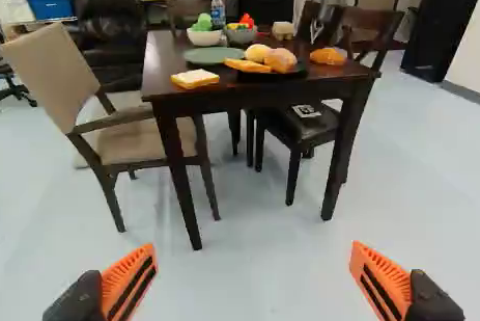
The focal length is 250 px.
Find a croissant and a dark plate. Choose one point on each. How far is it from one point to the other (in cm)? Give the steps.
Croissant: at (329, 55), depth: about 90.8 cm
Dark plate: at (301, 71), depth: about 82.9 cm
Offset across the image: about 15.3 cm
Depth offset = 90.8 - 82.9 = 7.9 cm
Distance = sqrt(offset across the image^2 + depth offset^2) = sqrt(15.3^2 + 7.9^2) = 17.2 cm
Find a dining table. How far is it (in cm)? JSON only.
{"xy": [159, 63], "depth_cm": 92.6}
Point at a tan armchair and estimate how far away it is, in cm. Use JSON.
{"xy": [128, 145], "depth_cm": 105.9}
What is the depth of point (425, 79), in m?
3.123
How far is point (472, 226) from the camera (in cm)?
127.6
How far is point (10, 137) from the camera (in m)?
1.990
